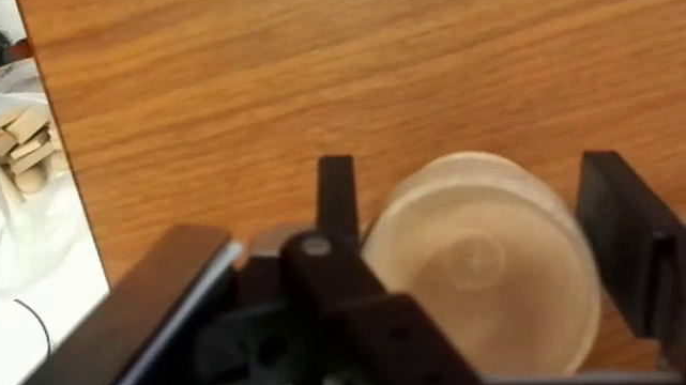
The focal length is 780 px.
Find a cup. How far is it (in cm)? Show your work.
Position in the image: (475, 244)
Endpoints: (406, 180), (589, 349)
Span in pixels = √((589 − 406)² + (349 − 180)²) = 249 px
Real span ≈ 4.8 cm
Depth = focal length × real span ÷ span in pixels = 780 × 4.8 ÷ 249 = 15.0 cm
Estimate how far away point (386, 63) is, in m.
0.231
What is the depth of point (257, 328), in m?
0.115
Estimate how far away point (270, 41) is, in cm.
23.7
